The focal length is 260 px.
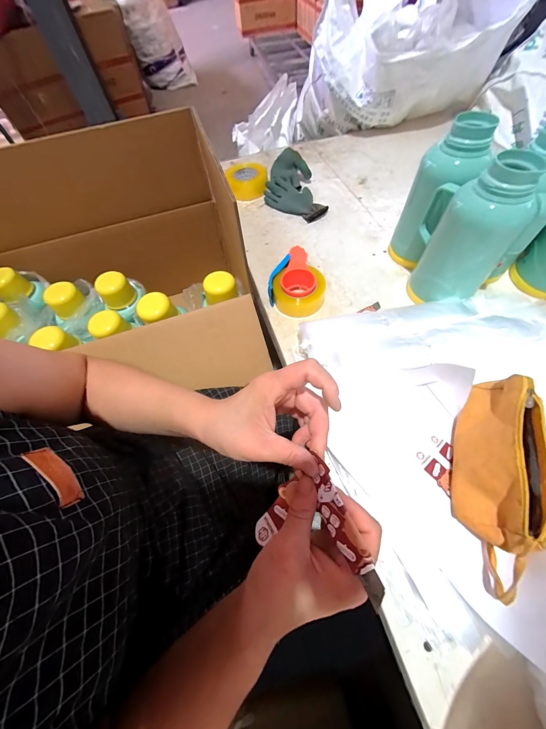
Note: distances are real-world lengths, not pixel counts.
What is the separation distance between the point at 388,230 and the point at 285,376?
27.61 inches

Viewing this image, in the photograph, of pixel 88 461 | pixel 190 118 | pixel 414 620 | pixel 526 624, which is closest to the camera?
pixel 88 461

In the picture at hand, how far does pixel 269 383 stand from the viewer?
0.748ft

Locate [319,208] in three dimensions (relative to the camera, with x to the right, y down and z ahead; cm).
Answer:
(14.0, -46.5, 78.4)

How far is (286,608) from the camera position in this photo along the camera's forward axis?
0.194 metres

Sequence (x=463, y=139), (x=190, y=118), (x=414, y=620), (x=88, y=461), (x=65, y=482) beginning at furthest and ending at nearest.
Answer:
(x=190, y=118) → (x=463, y=139) → (x=414, y=620) → (x=88, y=461) → (x=65, y=482)

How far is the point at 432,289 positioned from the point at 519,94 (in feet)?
3.026

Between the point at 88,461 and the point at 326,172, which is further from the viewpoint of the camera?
the point at 326,172

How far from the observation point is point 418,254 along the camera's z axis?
61.2 centimetres

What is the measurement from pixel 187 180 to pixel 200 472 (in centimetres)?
76.8

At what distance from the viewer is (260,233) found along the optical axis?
762mm

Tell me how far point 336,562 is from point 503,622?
280 mm

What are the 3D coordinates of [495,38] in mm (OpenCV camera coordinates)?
(701, -1027, 829)

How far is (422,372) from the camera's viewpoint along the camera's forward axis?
1.402 feet

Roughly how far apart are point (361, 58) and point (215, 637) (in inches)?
54.76

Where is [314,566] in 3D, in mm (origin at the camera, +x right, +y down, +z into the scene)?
(32, 154, 201)

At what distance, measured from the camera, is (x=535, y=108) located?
2.863 ft

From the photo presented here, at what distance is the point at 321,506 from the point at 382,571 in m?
0.243

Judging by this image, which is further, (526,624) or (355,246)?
(355,246)

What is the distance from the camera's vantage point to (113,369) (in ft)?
1.091

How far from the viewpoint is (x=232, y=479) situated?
51.5 cm

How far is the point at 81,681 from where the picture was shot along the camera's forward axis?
180 millimetres

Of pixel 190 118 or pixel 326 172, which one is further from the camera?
pixel 326 172
